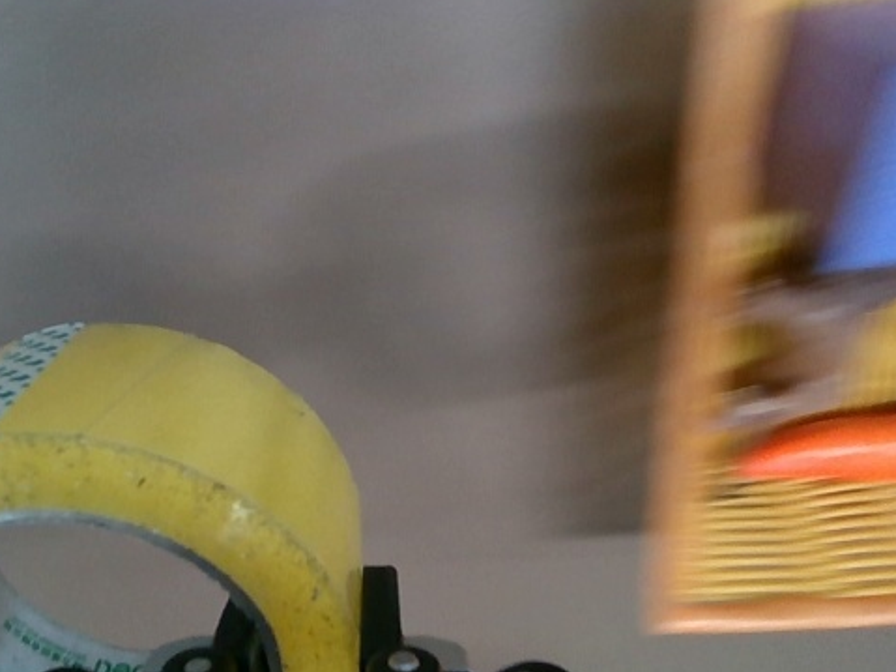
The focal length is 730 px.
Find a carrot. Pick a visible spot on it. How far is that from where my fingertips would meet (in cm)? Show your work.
Where the fingertips would meet: at (319, 601), depth ≈ 16.4 cm
Carrot: at (859, 444), depth ≈ 30.0 cm
Forward = object depth - fingertip depth = 30.0 - 16.4 = 13.6 cm
Right of the fingertips ≈ 21.7 cm
Down from the fingertips ≈ -1.5 cm
Total distance = √(forward² + right² + down²) = √(13.6² + 21.7² + (-1.5)²) = 25.7 cm
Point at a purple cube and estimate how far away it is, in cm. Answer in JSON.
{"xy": [868, 148], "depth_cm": 18.8}
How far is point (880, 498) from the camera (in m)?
0.309
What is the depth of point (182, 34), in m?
0.237
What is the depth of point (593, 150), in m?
0.253
